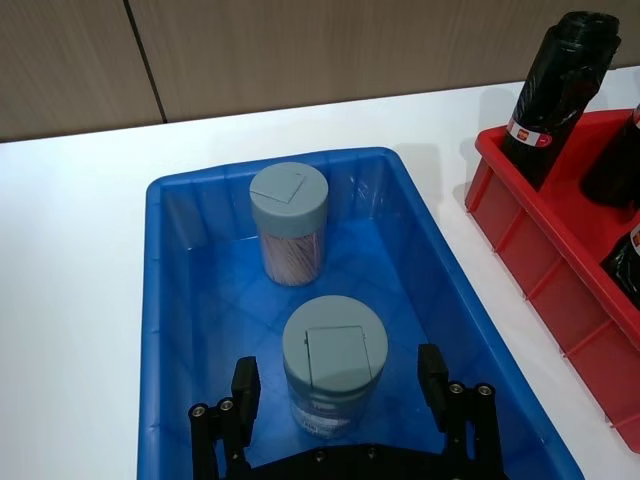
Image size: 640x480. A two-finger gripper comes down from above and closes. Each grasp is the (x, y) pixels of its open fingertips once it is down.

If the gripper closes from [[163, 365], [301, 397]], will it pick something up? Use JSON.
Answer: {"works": false, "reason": "finger_hits_object"}

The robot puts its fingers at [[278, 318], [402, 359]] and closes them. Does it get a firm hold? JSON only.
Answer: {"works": true}

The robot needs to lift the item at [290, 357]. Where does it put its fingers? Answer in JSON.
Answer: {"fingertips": [[263, 352], [399, 380]]}

